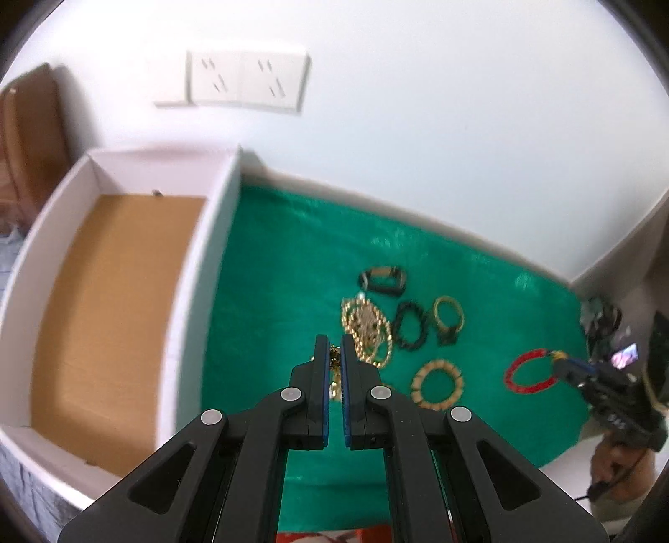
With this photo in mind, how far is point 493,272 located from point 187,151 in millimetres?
616

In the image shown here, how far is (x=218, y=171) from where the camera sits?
0.345 metres

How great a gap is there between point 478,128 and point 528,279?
16.41 inches

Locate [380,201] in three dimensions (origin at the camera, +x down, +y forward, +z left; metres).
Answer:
(-0.131, 0.431, -0.083)

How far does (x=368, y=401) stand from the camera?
0.076m

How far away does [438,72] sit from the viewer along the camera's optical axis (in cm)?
23.4

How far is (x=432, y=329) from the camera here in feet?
1.244

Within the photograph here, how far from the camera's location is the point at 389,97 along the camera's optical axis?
0.278 meters

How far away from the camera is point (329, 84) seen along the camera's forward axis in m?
0.269

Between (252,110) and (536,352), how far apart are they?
2.324ft

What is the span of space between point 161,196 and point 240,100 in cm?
21.6

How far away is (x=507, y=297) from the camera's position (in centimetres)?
47.1

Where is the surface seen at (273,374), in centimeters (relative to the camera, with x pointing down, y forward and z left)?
(11.6, 28.4, 7.0)

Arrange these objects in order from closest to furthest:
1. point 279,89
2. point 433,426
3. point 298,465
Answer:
1. point 433,426
2. point 298,465
3. point 279,89

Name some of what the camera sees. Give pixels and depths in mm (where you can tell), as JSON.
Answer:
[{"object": "gold chain necklace", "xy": [335, 359]}, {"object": "gold bangle", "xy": [450, 318]}, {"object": "red bracelet", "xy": [529, 372]}, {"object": "black-and-tan bracelet", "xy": [383, 281]}, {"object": "wooden bead bracelet", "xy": [437, 384]}, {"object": "box", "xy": [126, 293], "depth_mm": 270}]

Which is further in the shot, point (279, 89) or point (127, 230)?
point (127, 230)

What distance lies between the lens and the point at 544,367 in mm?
405

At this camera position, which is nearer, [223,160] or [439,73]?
[439,73]
